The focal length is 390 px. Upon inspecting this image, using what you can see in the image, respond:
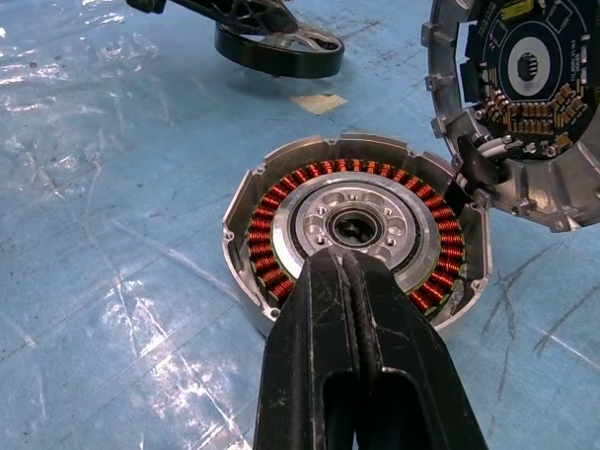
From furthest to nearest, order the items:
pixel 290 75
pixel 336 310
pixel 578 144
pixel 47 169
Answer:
pixel 290 75 > pixel 47 169 > pixel 578 144 > pixel 336 310

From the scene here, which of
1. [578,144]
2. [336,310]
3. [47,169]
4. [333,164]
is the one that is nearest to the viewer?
[336,310]

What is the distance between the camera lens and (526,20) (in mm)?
107

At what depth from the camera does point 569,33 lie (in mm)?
96

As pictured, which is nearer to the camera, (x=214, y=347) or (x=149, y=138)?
(x=214, y=347)

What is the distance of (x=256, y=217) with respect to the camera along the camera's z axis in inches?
5.88

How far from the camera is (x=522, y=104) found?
116 mm

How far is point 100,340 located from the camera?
145 mm

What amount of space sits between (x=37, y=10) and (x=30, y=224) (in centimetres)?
28.1

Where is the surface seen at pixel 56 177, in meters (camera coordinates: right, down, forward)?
(-0.130, -0.025, 0.203)

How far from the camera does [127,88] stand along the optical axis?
10.18 inches

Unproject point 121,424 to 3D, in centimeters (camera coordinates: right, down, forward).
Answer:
(-5.9, 6.6, 12.7)

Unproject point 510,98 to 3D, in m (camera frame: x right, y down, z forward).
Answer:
(0.065, -0.039, 0.120)

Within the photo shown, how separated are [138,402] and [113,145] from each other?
148 mm

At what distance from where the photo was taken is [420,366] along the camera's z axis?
61 millimetres

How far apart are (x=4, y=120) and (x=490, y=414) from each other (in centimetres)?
29.9

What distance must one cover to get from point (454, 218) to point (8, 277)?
0.19m

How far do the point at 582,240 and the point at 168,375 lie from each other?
0.591 ft

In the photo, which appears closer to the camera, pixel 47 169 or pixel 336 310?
pixel 336 310

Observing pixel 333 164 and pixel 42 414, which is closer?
pixel 42 414

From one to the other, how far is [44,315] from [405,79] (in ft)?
0.80

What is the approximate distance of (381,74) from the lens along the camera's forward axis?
0.869 feet

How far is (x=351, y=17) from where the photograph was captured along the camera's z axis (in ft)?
1.06
